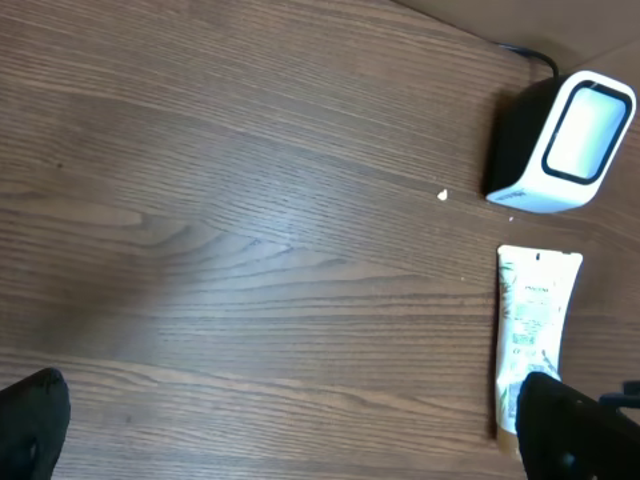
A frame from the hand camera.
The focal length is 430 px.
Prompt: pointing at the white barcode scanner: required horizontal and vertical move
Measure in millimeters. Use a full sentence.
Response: Getting the TCP in line with the white barcode scanner takes 247 millimetres to the right and 0 millimetres up.

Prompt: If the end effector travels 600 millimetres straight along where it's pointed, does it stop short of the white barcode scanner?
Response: No.

